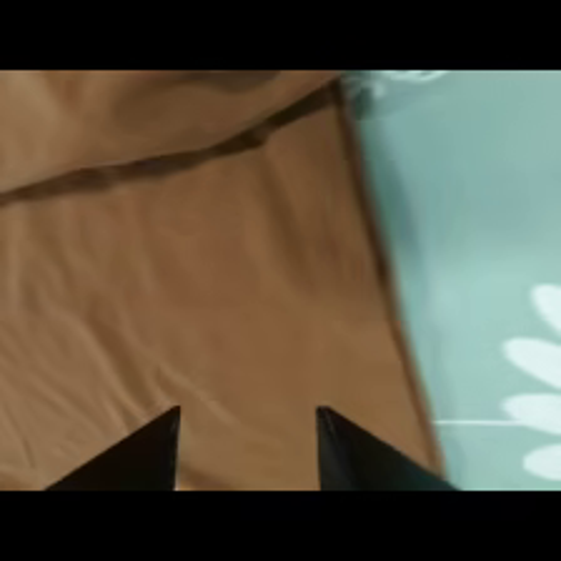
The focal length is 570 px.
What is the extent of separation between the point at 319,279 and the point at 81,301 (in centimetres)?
15.3

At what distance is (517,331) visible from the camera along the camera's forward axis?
193 mm

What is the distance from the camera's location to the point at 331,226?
0.696 ft

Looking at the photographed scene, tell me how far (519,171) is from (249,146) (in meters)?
0.095

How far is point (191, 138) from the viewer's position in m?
0.226

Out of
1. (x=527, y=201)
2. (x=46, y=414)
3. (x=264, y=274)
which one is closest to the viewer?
(x=527, y=201)

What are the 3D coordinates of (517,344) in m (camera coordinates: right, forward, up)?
(0.093, 0.195, -0.011)

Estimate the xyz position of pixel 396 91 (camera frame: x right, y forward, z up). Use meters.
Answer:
(0.048, 0.180, 0.069)

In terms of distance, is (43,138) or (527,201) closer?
(527,201)

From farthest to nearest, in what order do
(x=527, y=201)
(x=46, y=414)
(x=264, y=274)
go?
(x=46, y=414), (x=264, y=274), (x=527, y=201)

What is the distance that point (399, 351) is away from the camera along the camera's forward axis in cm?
22.1

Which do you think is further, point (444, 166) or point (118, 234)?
point (118, 234)

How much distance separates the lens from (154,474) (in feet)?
0.511

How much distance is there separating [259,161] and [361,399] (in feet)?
0.348

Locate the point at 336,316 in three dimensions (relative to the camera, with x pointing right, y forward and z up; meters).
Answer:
(0.037, 0.229, -0.002)

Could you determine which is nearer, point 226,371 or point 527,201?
point 527,201

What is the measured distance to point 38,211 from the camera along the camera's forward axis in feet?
1.009

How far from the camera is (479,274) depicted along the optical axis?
0.628 ft

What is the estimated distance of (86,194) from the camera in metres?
0.281

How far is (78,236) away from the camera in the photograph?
29.7cm

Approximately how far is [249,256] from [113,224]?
78 mm

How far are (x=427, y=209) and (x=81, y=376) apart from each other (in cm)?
23.8

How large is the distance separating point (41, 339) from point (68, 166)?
0.417 ft
